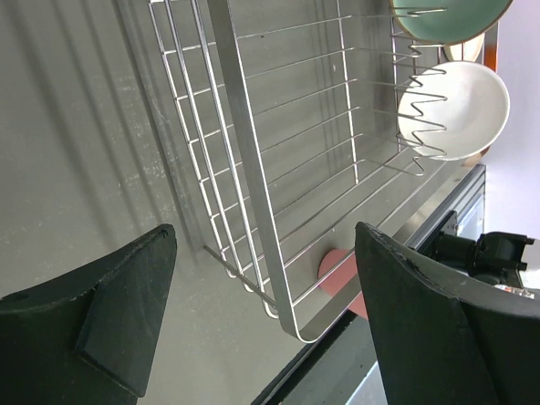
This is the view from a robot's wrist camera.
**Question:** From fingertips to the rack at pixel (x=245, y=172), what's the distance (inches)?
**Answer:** 1.7

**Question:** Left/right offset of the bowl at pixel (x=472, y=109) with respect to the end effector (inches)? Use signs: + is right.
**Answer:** +9.7

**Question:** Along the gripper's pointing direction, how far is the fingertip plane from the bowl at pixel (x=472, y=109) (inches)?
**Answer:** 10.2

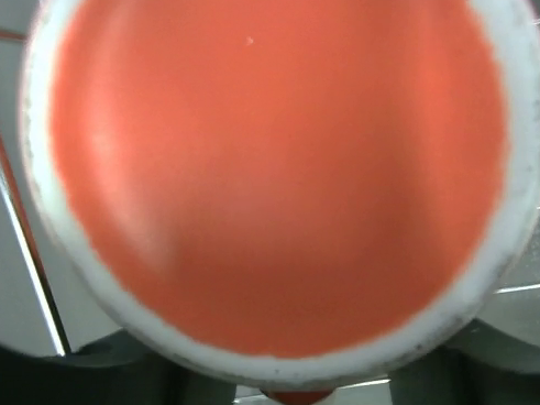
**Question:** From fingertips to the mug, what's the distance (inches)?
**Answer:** 3.4

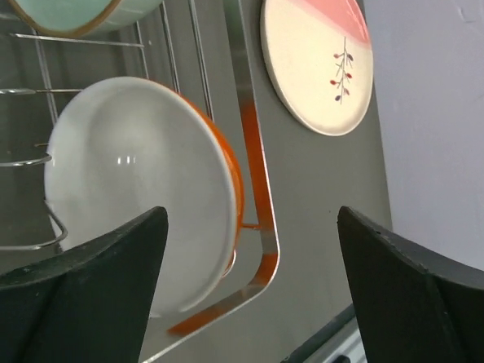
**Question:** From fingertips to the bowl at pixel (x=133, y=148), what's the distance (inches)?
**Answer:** 2.7

